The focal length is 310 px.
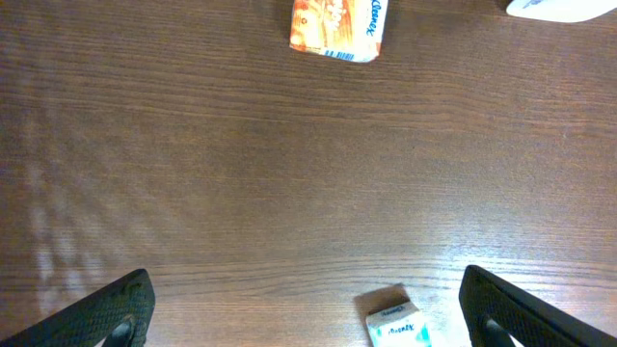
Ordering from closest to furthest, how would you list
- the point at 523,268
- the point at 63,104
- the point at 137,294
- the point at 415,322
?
the point at 137,294 < the point at 63,104 < the point at 415,322 < the point at 523,268

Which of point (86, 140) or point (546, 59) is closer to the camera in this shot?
point (86, 140)

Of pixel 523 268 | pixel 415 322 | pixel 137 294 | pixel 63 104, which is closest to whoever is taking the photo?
pixel 137 294

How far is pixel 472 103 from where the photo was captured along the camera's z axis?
0.301m

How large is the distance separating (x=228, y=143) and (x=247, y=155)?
20 mm

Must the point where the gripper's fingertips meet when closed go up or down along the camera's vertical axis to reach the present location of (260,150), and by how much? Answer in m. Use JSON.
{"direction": "up", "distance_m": 0.055}

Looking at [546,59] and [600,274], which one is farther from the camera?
[600,274]

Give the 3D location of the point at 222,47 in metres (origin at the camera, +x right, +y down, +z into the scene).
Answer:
(-0.074, -0.108, 0.267)

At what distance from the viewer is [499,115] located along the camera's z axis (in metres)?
0.306

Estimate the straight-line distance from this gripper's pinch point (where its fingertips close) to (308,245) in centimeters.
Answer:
21.1

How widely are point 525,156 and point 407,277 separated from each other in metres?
0.172

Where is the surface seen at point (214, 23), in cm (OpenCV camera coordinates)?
(-8.0, -12.7, 26.4)

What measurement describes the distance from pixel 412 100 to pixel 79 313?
287mm

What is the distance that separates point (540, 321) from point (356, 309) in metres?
0.279

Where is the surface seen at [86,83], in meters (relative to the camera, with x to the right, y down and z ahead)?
(-0.186, -0.076, 0.259)

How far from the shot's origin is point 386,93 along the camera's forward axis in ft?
0.950

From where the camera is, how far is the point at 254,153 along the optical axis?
0.932 feet

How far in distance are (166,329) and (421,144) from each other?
305 millimetres

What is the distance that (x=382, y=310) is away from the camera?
323mm

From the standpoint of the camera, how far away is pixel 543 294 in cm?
34.4

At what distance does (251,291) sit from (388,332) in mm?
137

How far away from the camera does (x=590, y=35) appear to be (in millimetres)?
304

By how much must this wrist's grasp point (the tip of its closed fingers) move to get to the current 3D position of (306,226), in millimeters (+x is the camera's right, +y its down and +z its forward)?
(-2, 17, 205)

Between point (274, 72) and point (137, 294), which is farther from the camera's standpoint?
point (274, 72)

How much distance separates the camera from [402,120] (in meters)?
0.295

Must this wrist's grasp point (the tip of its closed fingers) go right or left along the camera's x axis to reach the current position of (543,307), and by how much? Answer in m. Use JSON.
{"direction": "right", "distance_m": 0.052}

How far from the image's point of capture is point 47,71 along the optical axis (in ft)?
0.835
